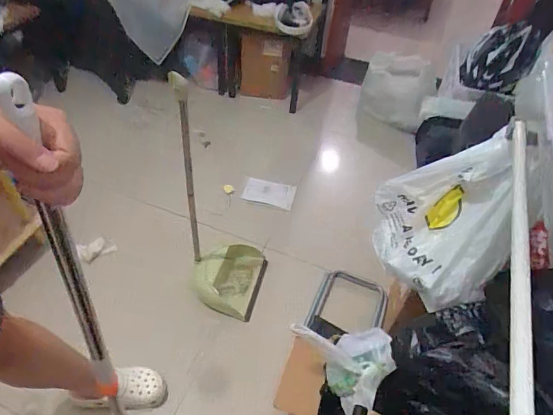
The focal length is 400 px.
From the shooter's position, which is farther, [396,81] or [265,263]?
[396,81]

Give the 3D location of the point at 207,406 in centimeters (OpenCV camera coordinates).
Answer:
(-20.5, 59.3, 119.5)

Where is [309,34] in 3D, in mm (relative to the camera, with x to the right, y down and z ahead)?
(155, -815, 1892)

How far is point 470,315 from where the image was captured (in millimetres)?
619

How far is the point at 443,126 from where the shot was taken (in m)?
1.433

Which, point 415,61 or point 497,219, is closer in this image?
point 497,219

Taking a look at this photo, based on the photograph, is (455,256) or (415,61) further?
(415,61)

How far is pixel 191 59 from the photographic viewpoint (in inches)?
85.31

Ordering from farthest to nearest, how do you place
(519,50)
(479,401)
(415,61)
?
(415,61)
(519,50)
(479,401)

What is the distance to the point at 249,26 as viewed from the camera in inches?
75.98

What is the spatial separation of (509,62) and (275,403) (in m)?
1.287

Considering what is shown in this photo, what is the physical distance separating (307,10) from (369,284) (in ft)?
3.762

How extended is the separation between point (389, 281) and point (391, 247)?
681 millimetres

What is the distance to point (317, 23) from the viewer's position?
5.800 feet

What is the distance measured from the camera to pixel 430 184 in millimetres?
691

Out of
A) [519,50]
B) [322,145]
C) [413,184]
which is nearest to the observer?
[413,184]

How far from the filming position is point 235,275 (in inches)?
56.64

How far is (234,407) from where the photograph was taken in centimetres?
119.0

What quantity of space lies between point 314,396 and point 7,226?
113.4 centimetres

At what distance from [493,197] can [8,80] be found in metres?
0.636

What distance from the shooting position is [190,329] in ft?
4.610

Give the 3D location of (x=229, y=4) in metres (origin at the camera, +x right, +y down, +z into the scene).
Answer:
(-0.226, -0.972, 1.912)

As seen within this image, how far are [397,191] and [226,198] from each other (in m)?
1.077
